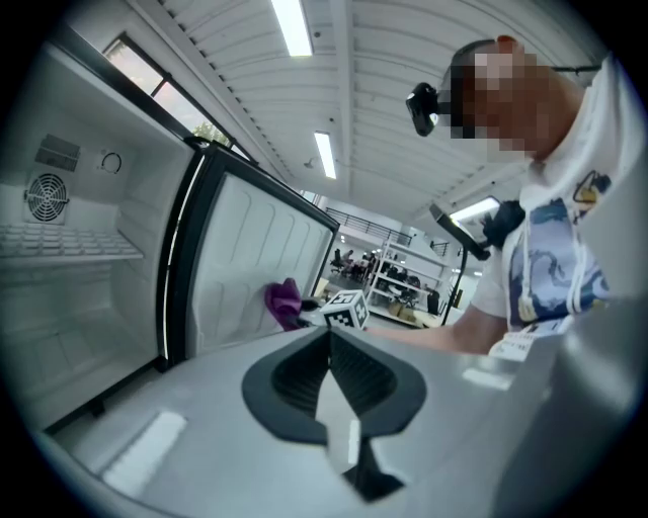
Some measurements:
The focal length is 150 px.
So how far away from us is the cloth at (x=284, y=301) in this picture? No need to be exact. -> 308 mm.
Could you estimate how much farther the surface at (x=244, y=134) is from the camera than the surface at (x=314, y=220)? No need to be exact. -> 1725 mm.
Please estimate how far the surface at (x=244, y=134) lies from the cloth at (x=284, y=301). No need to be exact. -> 3213 mm.
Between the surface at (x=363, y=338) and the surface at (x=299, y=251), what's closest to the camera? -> The surface at (x=363, y=338).
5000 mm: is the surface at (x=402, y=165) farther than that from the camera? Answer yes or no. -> No.
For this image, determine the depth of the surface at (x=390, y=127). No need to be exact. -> 1457 mm.
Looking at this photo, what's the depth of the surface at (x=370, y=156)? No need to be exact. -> 2143 mm.
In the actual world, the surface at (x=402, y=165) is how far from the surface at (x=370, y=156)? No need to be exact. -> 529 mm.
